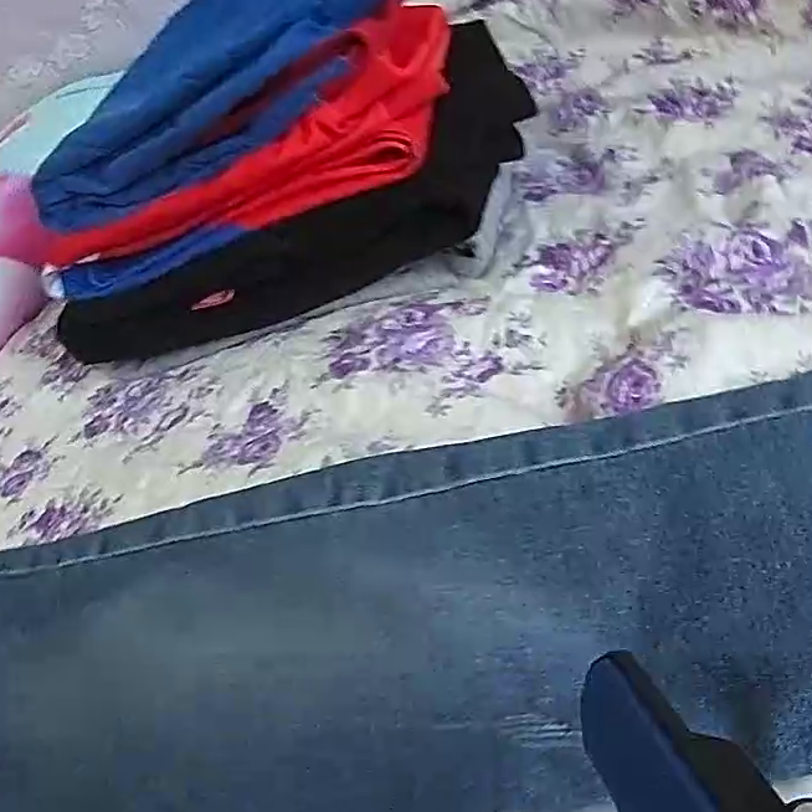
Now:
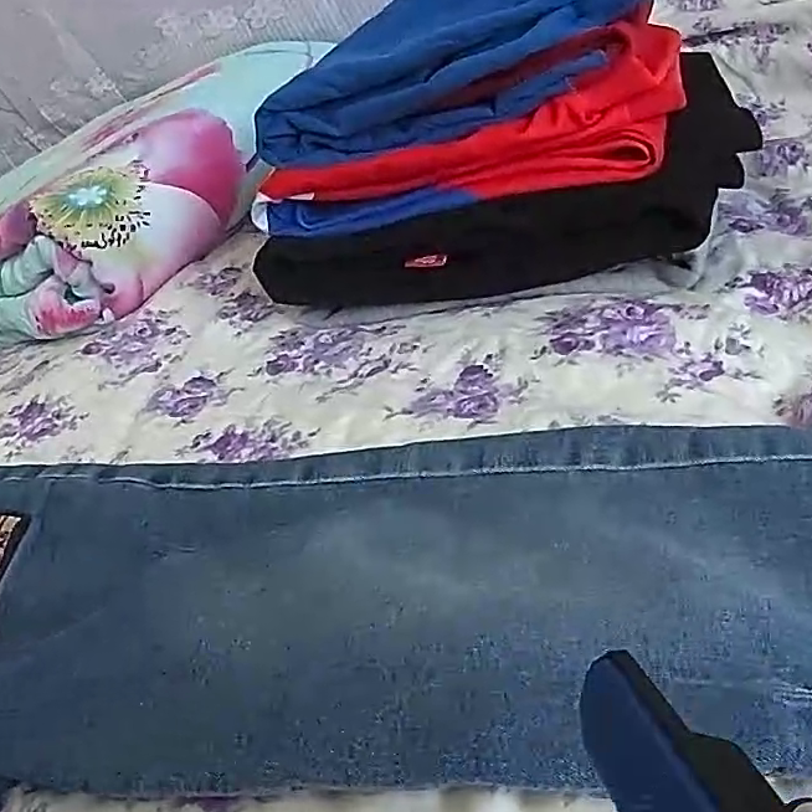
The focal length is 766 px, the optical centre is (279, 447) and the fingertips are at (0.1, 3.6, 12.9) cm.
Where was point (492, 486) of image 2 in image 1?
[261, 539]
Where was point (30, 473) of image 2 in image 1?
out of view
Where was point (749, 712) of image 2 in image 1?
[489, 758]
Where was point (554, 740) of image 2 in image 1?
[331, 796]
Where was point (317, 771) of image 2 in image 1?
out of view
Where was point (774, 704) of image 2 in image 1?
[512, 748]
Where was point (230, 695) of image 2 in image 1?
[56, 776]
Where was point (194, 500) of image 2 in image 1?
[14, 587]
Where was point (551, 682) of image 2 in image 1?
[327, 738]
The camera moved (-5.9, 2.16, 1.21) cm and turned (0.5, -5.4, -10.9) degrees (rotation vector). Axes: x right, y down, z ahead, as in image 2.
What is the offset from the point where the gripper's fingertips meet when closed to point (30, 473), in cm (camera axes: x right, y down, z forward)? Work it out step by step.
Match in image 1: out of view, so can't triangulate
Depth: about 34.6 cm
Right of the camera: about -11.7 cm
Down from the camera: about 1.2 cm
Offset = (right, down, depth) - fingertips = (-11.7, 1.2, 34.6) - (0.1, 3.6, 12.9) = (-11.8, -2.4, 21.7) cm
If I closed now, would that point be between the fingertips? no
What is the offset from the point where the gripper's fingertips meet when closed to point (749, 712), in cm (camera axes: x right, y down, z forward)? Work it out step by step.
Match in image 1: (489, 758)
Lens distortion: too large to triangulate
Depth: about 14.5 cm
Right of the camera: about 10.9 cm
Down from the camera: about 6.1 cm
Offset = (right, down, depth) - fingertips = (10.9, 6.1, 14.5) - (0.1, 3.6, 12.9) = (10.8, 2.5, 1.6) cm
If I closed now, would that point be between the fingertips? no
